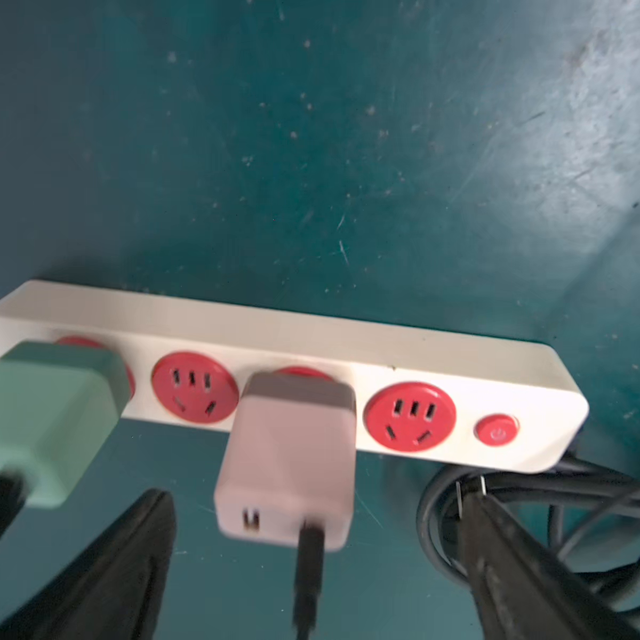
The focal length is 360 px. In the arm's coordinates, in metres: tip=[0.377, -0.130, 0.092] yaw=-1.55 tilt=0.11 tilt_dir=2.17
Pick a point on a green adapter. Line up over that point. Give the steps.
Green adapter: at (17, 427)
Where the gripper would land: (327, 420)
Offset right in the image ≈ -0.091 m
Offset up in the image ≈ 0.012 m
Image right, in the arm's axes = (cos(yaw), sin(yaw)) = (cos(-1.55), sin(-1.55)) = (0.021, -1.000)
Image up, in the arm's axes = (-sin(yaw), cos(yaw)) = (1.000, 0.021)
Move = offset right * image right + offset up * image up = -0.091 * (0.021, -1.000) + 0.012 * (1.000, 0.021) = (0.010, 0.091) m
Goal = tip + move = (0.377, -0.130) + (0.010, 0.091) = (0.387, -0.039) m
Length of the move = sqrt(0.010^2 + 0.091^2) = 0.092 m
Lined up before moving (within 0.02 m)? 0.092 >= 0.02, so no
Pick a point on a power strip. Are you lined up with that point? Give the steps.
Power strip: at (311, 344)
Where the gripper would land: (327, 420)
Offset right in the image ≈ -0.009 m
Offset up in the image ≈ 0.009 m
Image right, in the arm's axes = (cos(yaw), sin(yaw)) = (cos(-1.55), sin(-1.55)) = (0.021, -1.000)
Image up, in the arm's axes = (-sin(yaw), cos(yaw)) = (1.000, 0.021)
Move = offset right * image right + offset up * image up = -0.009 * (0.021, -1.000) + 0.009 * (1.000, 0.021) = (0.009, 0.009) m
Goal = tip + move = (0.377, -0.130) + (0.009, 0.009) = (0.386, -0.121) m
Length of the move = sqrt(0.009^2 + 0.009^2) = 0.013 m
Lined up (within 0.02 m)? 0.013 < 0.02, so yes
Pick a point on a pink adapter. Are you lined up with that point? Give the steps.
Pink adapter: at (289, 459)
Where the gripper would land: (327, 420)
Offset right in the image ≈ -0.012 m
Offset up in the image ≈ -0.004 m
Image right, in the arm's axes = (cos(yaw), sin(yaw)) = (cos(-1.55), sin(-1.55)) = (0.021, -1.000)
Image up, in the arm's axes = (-sin(yaw), cos(yaw)) = (1.000, 0.021)
Move = offset right * image right + offset up * image up = -0.012 * (0.021, -1.000) + (-0.004) * (1.000, 0.021) = (-0.004, 0.012) m
Goal = tip + move = (0.377, -0.130) + (-0.004, 0.012) = (0.373, -0.118) m
Length of the move = sqrt((-0.004)^2 + 0.012^2) = 0.013 m
Lined up (within 0.02 m)? 0.013 < 0.02, so yes
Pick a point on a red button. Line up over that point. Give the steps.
Red button: at (498, 430)
Where the gripper would land: (327, 420)
Offset right in the image ≈ 0.068 m
Offset up in the image ≈ -0.020 m
Image right, in the arm's axes = (cos(yaw), sin(yaw)) = (cos(-1.55), sin(-1.55)) = (0.021, -1.000)
Image up, in the arm's axes = (-sin(yaw), cos(yaw)) = (1.000, 0.021)
Move = offset right * image right + offset up * image up = 0.068 * (0.021, -1.000) + (-0.020) * (1.000, 0.021) = (-0.019, -0.068) m
Goal = tip + move = (0.377, -0.130) + (-0.019, -0.068) = (0.358, -0.198) m
Length of the move = sqrt((-0.019)^2 + (-0.068)^2) = 0.071 m
Lined up before moving (within 0.02 m)? 0.071 >= 0.02, so no
